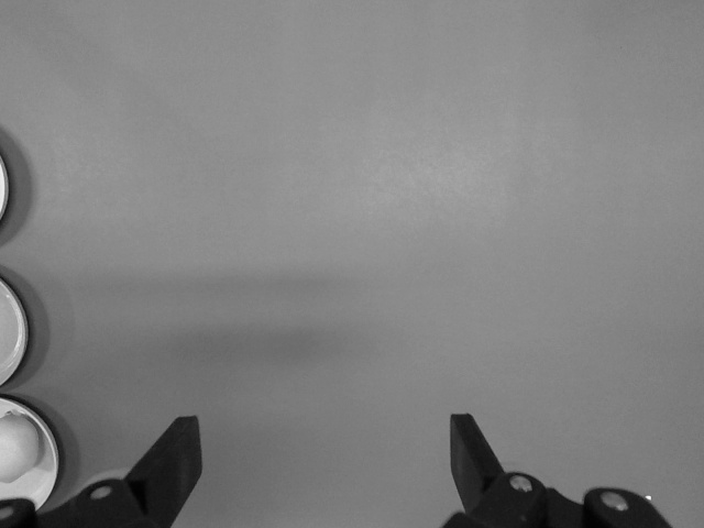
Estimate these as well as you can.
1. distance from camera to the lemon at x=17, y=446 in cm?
58.1
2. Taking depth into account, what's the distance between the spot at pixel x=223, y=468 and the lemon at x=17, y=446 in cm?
27.9
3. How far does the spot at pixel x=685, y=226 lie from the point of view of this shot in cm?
57.2
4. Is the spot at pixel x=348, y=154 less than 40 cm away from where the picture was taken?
No
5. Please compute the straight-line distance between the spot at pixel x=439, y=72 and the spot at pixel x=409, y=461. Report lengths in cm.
54.5
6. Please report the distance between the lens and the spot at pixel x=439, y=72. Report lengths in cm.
55.8
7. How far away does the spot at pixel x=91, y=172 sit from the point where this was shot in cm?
58.3
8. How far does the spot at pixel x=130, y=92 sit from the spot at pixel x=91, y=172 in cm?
12.1
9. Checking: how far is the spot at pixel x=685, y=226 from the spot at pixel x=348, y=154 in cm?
46.8
